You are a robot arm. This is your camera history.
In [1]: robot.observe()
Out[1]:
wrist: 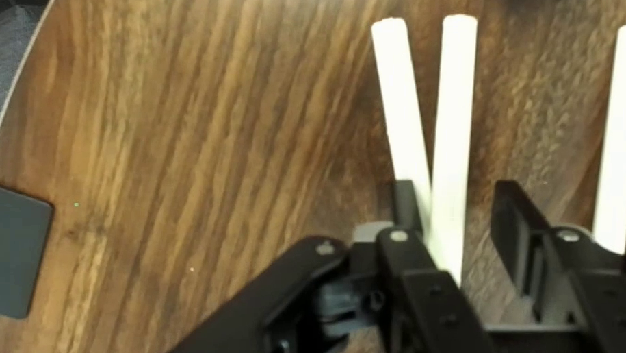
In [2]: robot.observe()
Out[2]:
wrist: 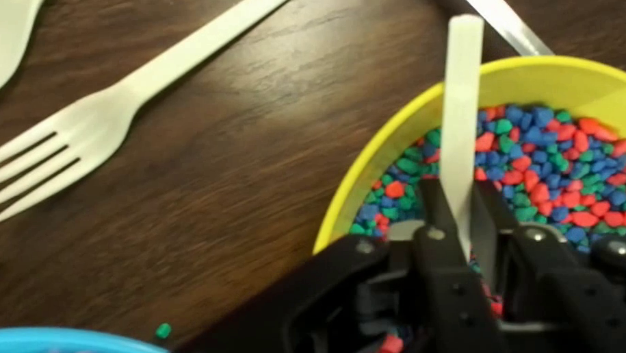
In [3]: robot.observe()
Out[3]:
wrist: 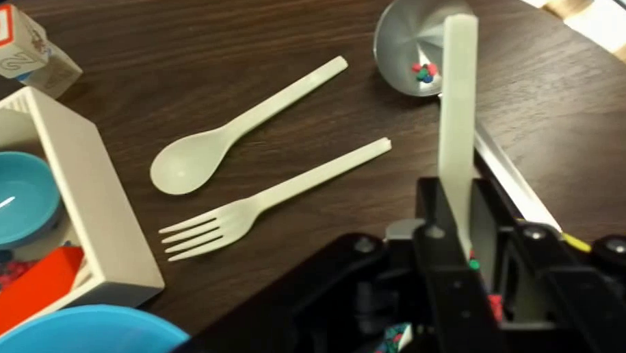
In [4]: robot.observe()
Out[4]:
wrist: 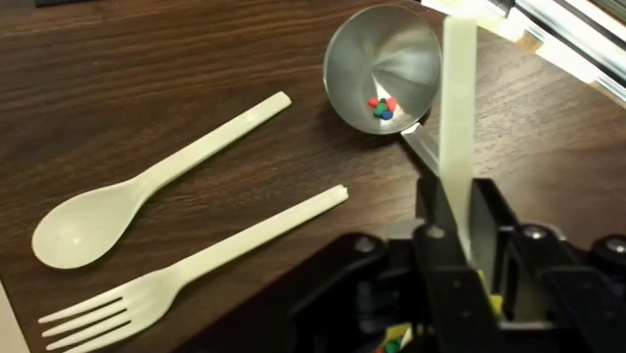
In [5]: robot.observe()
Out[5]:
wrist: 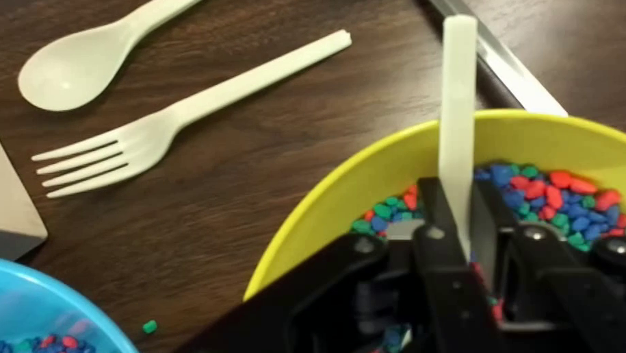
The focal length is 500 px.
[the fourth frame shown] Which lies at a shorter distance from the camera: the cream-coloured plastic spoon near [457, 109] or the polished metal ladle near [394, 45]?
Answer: cream-coloured plastic spoon
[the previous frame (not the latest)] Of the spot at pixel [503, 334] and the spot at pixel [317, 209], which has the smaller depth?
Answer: spot at pixel [503, 334]
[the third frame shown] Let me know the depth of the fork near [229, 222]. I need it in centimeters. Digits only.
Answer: 32.2
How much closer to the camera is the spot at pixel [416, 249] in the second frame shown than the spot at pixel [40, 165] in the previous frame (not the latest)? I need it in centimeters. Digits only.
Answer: 17.1
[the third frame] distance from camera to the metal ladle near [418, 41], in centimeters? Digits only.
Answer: 30.8
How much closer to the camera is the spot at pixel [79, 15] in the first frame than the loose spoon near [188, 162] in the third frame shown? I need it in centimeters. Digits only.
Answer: 17.3
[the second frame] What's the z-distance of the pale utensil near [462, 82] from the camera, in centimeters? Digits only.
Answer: 15.7
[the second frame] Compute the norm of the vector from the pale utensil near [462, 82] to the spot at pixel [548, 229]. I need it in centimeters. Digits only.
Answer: 5.6
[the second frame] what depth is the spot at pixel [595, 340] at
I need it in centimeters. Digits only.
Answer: 8.0
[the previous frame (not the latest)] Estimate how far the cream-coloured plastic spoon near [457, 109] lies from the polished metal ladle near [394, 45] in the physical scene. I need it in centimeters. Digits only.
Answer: 10.7
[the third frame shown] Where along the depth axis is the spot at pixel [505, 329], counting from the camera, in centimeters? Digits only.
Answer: 9.4
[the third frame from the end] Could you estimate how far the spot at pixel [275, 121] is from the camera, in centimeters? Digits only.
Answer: 33.9
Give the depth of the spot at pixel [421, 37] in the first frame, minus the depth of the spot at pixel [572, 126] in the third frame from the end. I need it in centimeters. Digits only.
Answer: -13.5
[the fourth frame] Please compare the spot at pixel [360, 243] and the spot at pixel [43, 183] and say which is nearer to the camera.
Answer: spot at pixel [360, 243]
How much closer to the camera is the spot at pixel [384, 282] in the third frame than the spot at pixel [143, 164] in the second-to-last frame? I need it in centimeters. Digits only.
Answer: 16.5
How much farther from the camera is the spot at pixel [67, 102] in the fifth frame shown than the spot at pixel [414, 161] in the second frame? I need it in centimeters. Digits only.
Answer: 4.0
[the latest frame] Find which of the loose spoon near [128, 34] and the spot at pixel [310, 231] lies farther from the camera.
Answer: loose spoon near [128, 34]
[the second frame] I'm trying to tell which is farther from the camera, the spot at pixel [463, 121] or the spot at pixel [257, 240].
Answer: spot at pixel [257, 240]
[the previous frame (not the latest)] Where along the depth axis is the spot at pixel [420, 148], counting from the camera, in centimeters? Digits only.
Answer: 25.8
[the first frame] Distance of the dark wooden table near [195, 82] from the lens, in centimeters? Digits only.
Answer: 16.8
